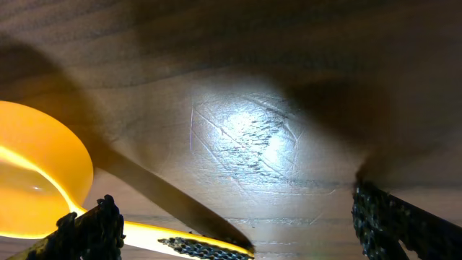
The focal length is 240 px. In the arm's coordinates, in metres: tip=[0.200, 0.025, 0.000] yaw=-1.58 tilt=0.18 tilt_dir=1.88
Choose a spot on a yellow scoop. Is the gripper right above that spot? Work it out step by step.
Yellow scoop: pixel (45, 161)
Where the gripper would land: (234, 188)
Gap right in the image ≈ -0.067 m
Gap up in the image ≈ 0.024 m
Image right, in the arm's axes = (cos(yaw), sin(yaw)) = (cos(-1.58), sin(-1.58)) = (-0.009, -1.000)
Image up, in the arm's axes = (-sin(yaw), cos(yaw)) = (1.000, -0.009)
Move = gap right · image right + gap up · image up = -0.067 · (-0.009, -1.000) + 0.024 · (1.000, -0.009) = (0.025, 0.067) m
Goal = tip + move = (0.200, 0.025) + (0.025, 0.067) = (0.225, 0.092) m
Distance to move = √(0.025² + 0.067²) = 0.072 m
Lined up (within 0.02 m)? 0.072 ≥ 0.02, so no
